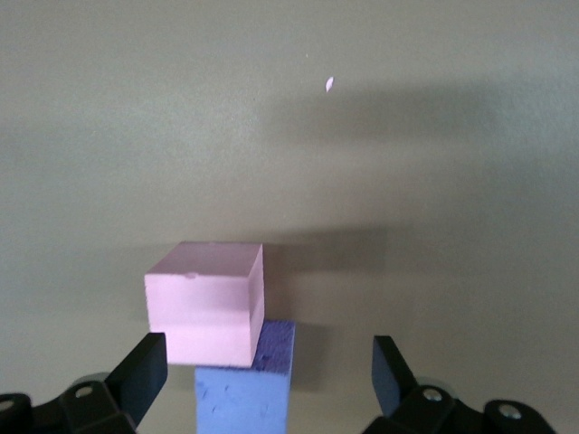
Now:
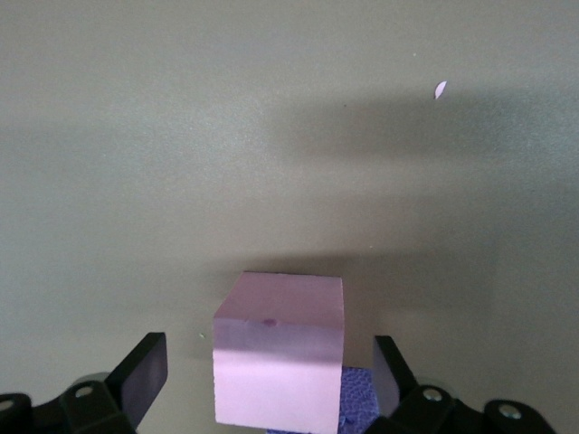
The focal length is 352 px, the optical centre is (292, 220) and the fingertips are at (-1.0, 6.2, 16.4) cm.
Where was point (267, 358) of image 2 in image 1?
[191, 305]
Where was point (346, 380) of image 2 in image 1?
[269, 329]
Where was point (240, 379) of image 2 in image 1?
[171, 324]
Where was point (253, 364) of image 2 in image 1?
[180, 311]
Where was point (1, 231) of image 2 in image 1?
out of view
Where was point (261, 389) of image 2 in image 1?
[188, 331]
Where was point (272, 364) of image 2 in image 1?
[195, 310]
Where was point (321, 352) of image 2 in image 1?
[232, 298]
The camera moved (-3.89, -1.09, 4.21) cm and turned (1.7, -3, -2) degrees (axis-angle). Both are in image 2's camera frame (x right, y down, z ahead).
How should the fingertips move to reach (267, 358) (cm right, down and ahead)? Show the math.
Same point in image 1: (191, 305)
Lens distortion: small
Without the rotation = (191, 305) rotated by (-1.7, 3, 2) degrees = (207, 312)
Parallax in x = 207 − 267 = -60 px
Pixels from centre = 207 − 292 = -85 px
Depth = (focal length × move right − pixels from centre × move ahead) / parallax = (352 × (-3.89) − (-85) × 4.21) / (-60) = (-1369.28 − (-357.85)) / (-60) = -1011.43 / (-60) = 16.9 cm
Right of the camera = (x − centre x) × depth / focal length = (267 − 292) × 16.9 / 352 = -1.2 cm
Down from the camera = (y − centre y) × depth / focal length = (358 − 220) × 16.9 / 352 = 6.6 cm
From the fingertips = (right, down, depth) − fingertips = (-1.2, 6.6, 16.9) − (-1.0, 6.2, 16.4) = (-0.2, 0.4, 0.5) cm
Between the fingers? yes
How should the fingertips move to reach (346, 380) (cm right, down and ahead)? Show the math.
Same point in image 1: (269, 329)
Lens distortion: small
Without the rotation = (269, 329) rotated by (-1.7, 3, 2) degrees = (283, 340)
Parallax in x = 283 − 346 = -63 px
Pixels from centre = 283 − 292 = -9 px
Depth = (focal length × move right − pixels from centre × move ahead) / parallax = (352 × (-3.89) − (-9) × 4.21) / (-63) = (-1369.28 − (-37.89)) / (-63) = -1331.39 / (-63) = 21.1 cm
Right of the camera = (x − centre x) × depth / focal length = (346 − 292) × 21.1 / 352 = 3.2 cm
Down from the camera = (y − centre y) × depth / focal length = (380 − 220) × 21.1 / 352 = 9.6 cm
From the fingertips = (right, down, depth) − fingertips = (3.2, 9.6, 21.1) − (-1.0, 6.2, 16.4) = (4.2, 3.4, 4.7) cm
Between the fingers? no
